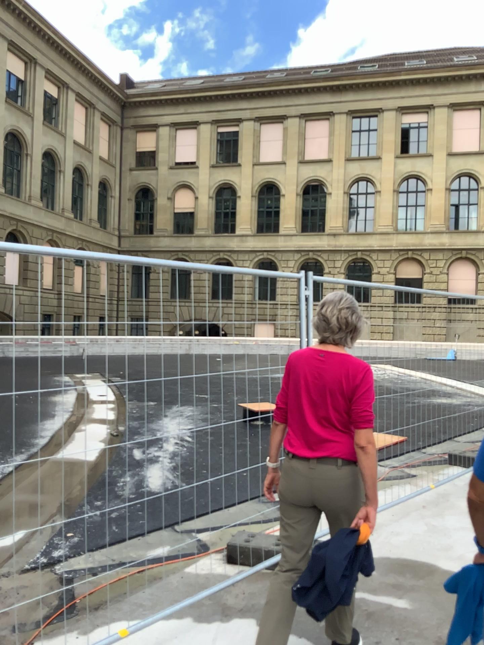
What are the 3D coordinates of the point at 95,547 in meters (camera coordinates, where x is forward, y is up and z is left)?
(3.86, -1.64, 1.07)

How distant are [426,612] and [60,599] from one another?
2.10 metres

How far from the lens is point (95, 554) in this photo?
12.3 ft

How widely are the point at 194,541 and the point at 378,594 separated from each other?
1.37 metres

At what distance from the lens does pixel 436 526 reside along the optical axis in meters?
4.19

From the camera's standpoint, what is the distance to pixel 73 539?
3818mm

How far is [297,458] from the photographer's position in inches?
93.9

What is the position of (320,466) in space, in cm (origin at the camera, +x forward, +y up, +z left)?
(232, -63, -34)

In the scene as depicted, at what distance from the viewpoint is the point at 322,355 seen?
7.84 feet

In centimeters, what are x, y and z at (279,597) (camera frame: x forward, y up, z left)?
(230, -119, -16)

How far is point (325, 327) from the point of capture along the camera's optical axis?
2379 mm

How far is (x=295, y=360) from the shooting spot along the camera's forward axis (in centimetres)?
244

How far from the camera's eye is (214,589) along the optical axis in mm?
3221

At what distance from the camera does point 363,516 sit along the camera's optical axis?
2.26 metres
